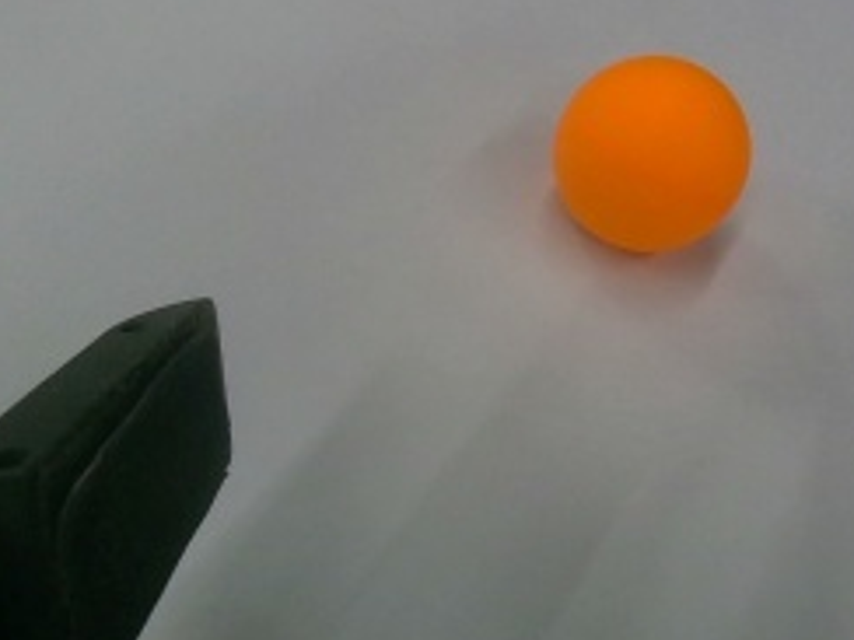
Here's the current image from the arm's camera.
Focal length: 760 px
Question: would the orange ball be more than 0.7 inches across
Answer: yes

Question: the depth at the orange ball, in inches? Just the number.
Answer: 5.6

